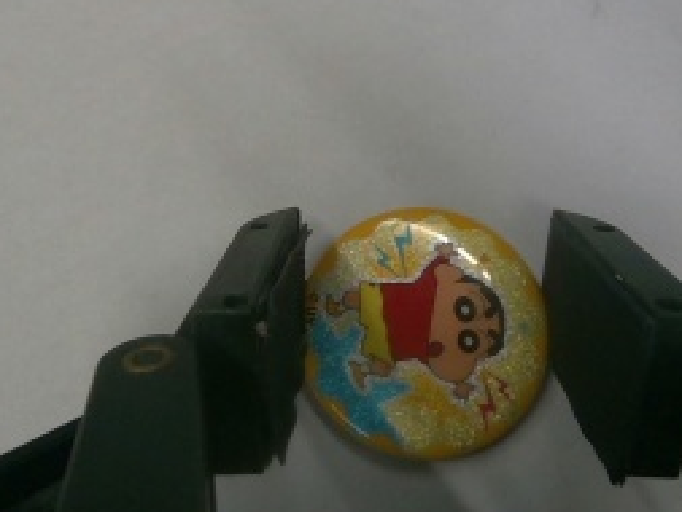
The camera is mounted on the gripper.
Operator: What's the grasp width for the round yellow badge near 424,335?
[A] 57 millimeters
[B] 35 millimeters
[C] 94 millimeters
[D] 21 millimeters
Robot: B
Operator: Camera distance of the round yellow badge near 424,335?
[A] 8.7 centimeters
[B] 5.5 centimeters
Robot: A
